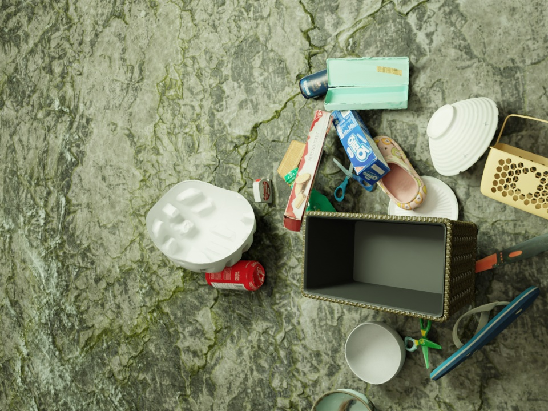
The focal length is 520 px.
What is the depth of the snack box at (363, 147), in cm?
115.1
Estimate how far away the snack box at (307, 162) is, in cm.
115.3
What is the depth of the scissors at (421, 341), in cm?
111.2
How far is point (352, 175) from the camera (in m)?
1.226
